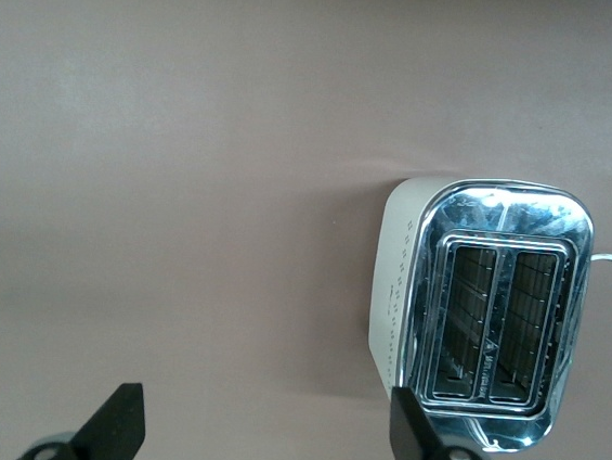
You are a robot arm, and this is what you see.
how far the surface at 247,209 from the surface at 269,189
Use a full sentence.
A string stretched from the surface at 247,209 to the surface at 269,189 would measure 3.7cm.
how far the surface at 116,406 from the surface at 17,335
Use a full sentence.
A string stretched from the surface at 116,406 to the surface at 17,335 would measure 53.1cm.
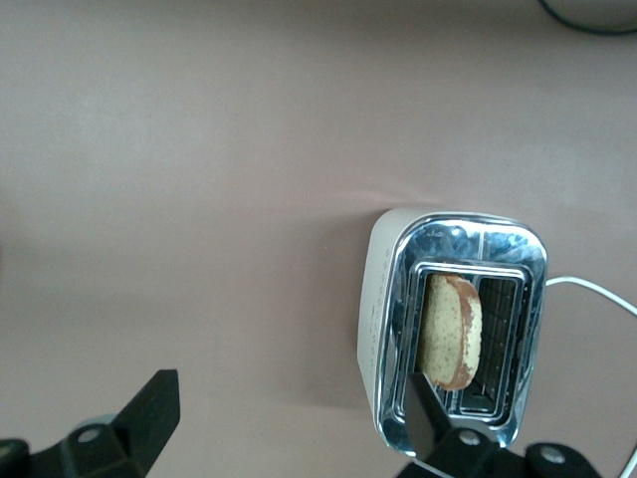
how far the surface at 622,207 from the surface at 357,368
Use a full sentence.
A string stretched from the surface at 622,207 to the surface at 357,368 would measure 44.1cm.
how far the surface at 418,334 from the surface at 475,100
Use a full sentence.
A string stretched from the surface at 418,334 to the surface at 475,100 would measure 33.8cm.
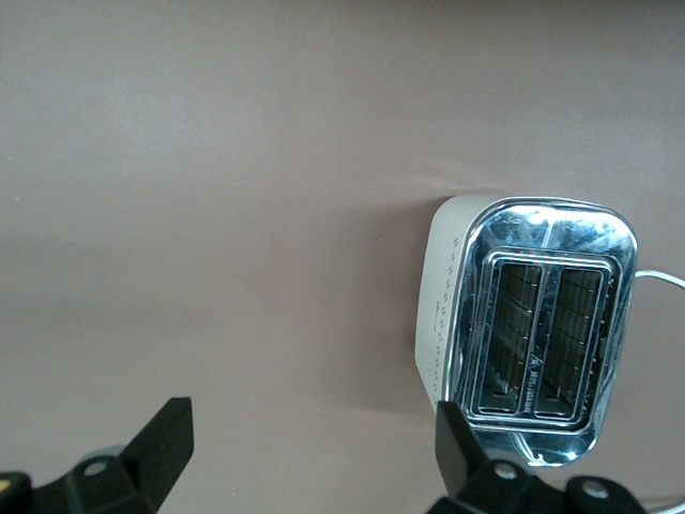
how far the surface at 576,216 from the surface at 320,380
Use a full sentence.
A string stretched from the surface at 576,216 to the surface at 320,380 would measure 37.1cm.
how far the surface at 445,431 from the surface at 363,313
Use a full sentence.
A string stretched from the surface at 445,431 to the surface at 363,313 would measure 41.2cm.
